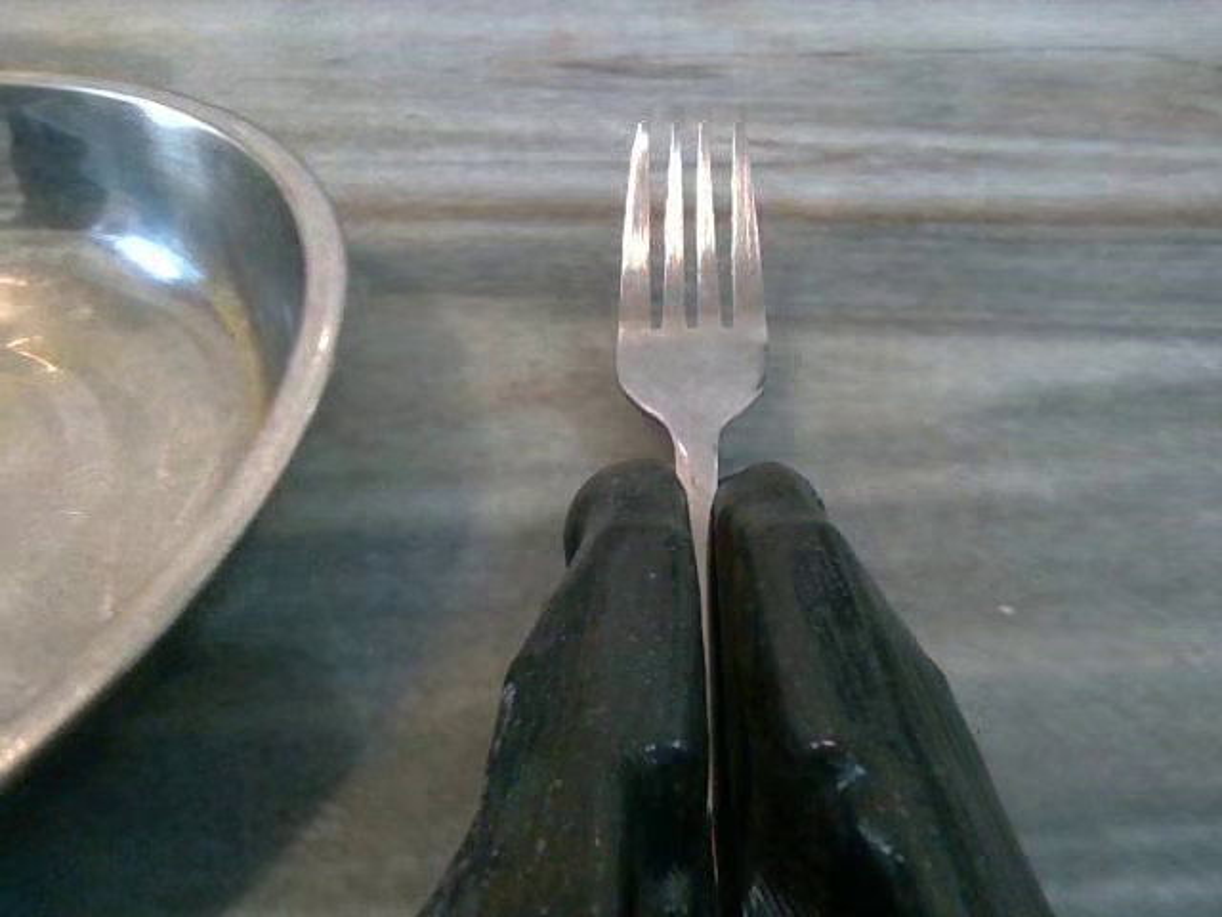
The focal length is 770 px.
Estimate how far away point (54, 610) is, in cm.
9.8
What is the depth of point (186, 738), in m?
0.085
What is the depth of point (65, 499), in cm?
10.9
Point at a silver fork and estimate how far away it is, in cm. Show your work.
Pixel: (694, 377)
Opposite edges: (623, 388), (760, 388)
Size in the image = 760 - 623 = 137 px
Actual size ≈ 2.1 cm
Depth = focal length × actual size / size in the image = 770 × 2.1 / 137 = 11.8 cm
